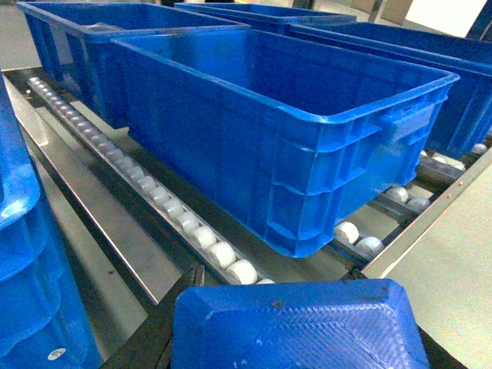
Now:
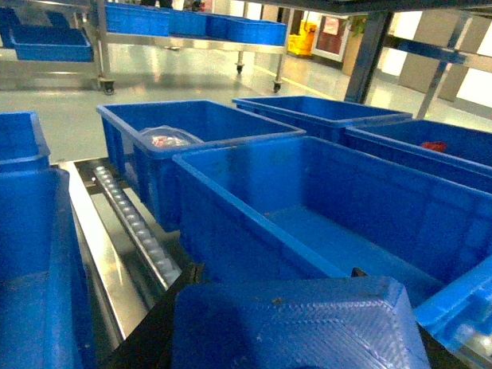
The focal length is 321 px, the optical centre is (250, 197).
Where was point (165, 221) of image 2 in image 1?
[111, 116]
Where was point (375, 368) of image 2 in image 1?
on the gripper
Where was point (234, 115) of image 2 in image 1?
[174, 15]
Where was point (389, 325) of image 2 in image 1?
on the gripper
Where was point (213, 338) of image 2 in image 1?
on the gripper
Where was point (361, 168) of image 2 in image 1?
[303, 56]
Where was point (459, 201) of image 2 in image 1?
[388, 74]
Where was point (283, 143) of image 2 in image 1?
[226, 34]
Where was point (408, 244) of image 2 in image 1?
hidden
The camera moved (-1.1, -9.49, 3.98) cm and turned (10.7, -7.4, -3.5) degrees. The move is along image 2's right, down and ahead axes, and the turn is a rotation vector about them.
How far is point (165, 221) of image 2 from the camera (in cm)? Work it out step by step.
In image 1: (111, 116)
Lens distortion: small
Without the rotation = (111, 116) rotated by (-10.7, 7.4, 3.5) degrees = (164, 173)
Disparity in y = 173 − 221 = -48 px
Pixels from centre = 173 − 197 = -24 px
Depth = (focal length × move down − pixels from centre × move ahead) / disparity = (321 × (-9.49) − (-24) × 3.98) / (-48) = (-3046.29 − (-95.52)) / (-48) = -2950.77 / (-48) = 61.5 cm
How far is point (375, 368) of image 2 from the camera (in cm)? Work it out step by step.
In image 1: it moves with the camera, so can't triangulate
Depth by eye ≈ 6.3 cm
